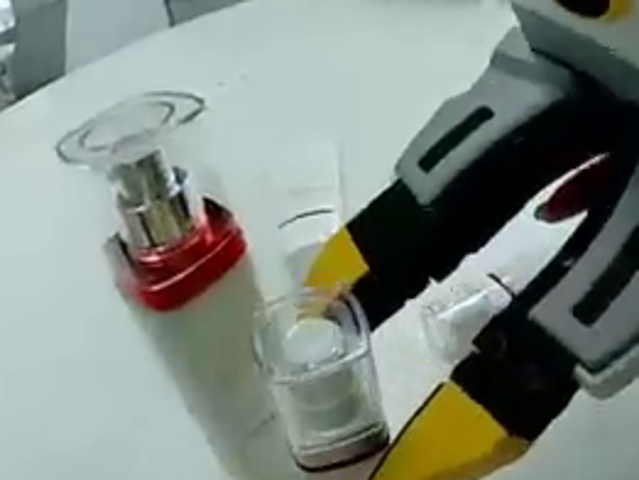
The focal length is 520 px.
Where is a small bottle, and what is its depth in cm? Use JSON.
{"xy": [312, 336], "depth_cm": 12.5}
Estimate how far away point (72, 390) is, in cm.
26.6
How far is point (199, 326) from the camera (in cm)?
14.2
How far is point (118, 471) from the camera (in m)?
0.225
